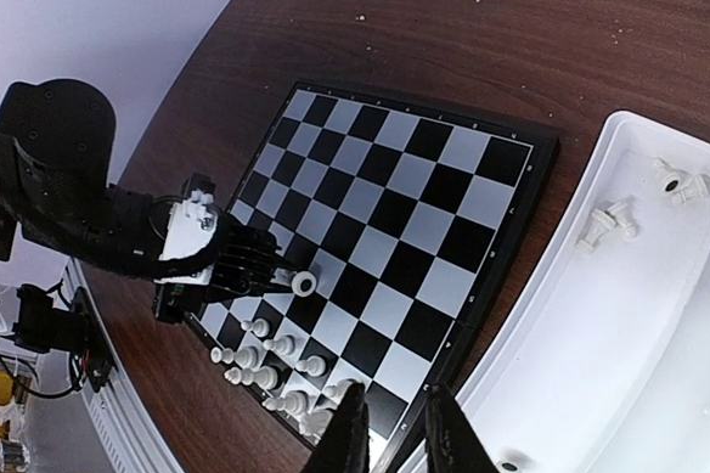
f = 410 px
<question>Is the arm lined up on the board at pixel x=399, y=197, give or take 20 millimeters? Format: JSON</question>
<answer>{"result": false}</answer>
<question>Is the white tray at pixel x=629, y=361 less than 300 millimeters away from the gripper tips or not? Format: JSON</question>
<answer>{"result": true}</answer>
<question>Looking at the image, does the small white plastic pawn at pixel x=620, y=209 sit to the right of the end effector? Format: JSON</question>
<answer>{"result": true}</answer>
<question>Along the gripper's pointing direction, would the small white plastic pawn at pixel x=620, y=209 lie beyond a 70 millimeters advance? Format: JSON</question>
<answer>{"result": true}</answer>
